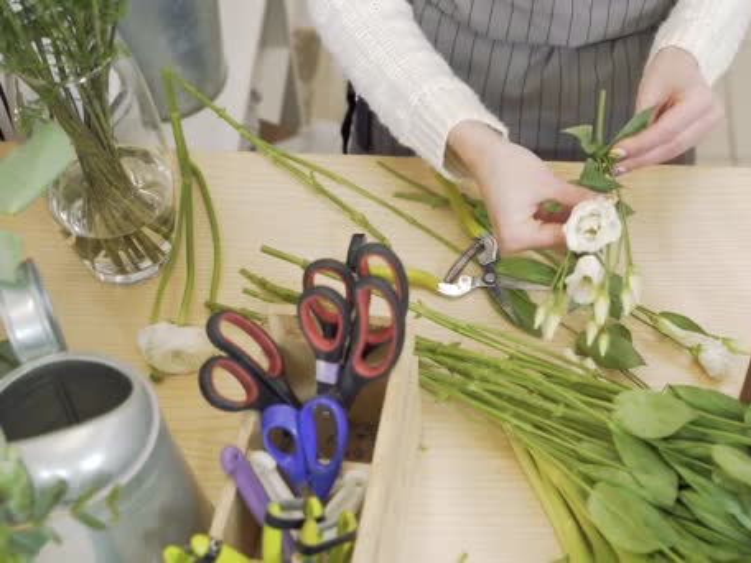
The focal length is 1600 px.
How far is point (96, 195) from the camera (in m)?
1.56
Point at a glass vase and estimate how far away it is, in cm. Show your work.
Location: (111, 172)
Endpoints: (91, 73), (134, 282)
Apparent size = √((134 - 91)² + (282 - 73)²) = 213 px
Real size ≈ 21.1 cm
Depth = focal length · real size / apparent size = 1600 · 21.1 / 213 = 158.5 cm
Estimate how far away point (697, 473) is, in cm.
138.8
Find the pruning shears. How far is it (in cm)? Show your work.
Location: (486, 279)
Endpoints: (453, 264), (545, 290)
Apparent size = √((545 - 453)² + (290 - 264)²) = 96 px
Real size ≈ 9.8 cm
Depth = focal length · real size / apparent size = 1600 · 9.8 / 96 = 163.3 cm
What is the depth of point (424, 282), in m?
1.63
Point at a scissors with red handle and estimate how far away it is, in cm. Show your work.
Location: (244, 366)
Endpoints: (213, 315), (269, 405)
Apparent size = √((269 - 213)² + (405 - 315)²) = 106 px
Real size ≈ 8.9 cm
Depth = focal length · real size / apparent size = 1600 · 8.9 / 106 = 134.3 cm
